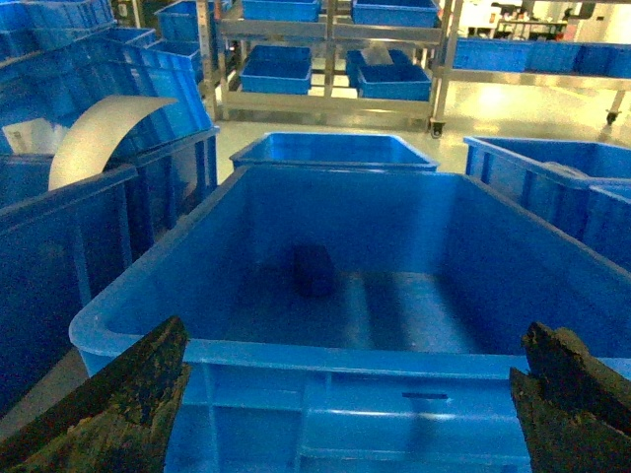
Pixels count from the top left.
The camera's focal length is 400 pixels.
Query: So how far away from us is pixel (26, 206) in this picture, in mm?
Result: I'd estimate 334 mm.
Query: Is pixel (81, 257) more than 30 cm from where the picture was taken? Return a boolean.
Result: true
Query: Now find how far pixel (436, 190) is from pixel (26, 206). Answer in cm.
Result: That's roughly 46.5 cm.
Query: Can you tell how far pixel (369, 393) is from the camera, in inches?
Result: Its depth is about 6.8 in.
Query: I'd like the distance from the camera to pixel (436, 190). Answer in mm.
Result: Pixel (436, 190) sits about 555 mm away.
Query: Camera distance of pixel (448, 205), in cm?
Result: 56.1 cm, roughly.
